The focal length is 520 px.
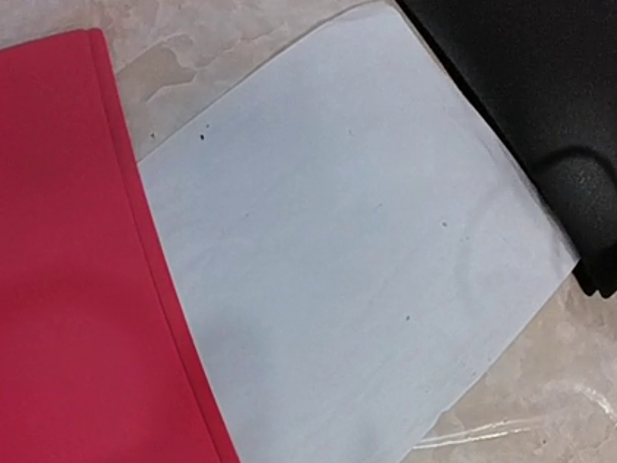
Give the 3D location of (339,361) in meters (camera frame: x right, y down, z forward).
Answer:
(0.016, 0.066, 0.260)

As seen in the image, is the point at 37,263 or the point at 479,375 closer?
the point at 37,263

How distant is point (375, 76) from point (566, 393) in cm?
22.7

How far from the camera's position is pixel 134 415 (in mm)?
225

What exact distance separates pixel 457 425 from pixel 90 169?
9.44 inches

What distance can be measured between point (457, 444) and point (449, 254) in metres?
0.109

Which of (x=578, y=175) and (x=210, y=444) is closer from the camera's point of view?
(x=210, y=444)

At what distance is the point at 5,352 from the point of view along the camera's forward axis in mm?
214

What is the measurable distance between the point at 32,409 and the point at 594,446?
1.104 feet

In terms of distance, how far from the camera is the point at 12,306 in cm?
21.9

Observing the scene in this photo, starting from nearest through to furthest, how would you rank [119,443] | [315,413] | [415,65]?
1. [119,443]
2. [315,413]
3. [415,65]

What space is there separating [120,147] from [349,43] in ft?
0.459

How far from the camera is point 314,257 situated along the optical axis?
265 mm

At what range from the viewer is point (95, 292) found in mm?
232

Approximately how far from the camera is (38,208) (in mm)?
230

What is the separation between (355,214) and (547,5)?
0.691 feet

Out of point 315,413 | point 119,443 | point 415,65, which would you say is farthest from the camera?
point 415,65

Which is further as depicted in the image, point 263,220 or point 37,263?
point 263,220

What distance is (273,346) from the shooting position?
254 millimetres

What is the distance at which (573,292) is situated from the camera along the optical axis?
298 mm

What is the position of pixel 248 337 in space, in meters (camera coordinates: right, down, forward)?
(-0.030, 0.052, 0.252)

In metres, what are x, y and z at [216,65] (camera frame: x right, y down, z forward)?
(-0.050, -0.090, 0.269)

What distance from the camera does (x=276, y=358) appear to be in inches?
9.97
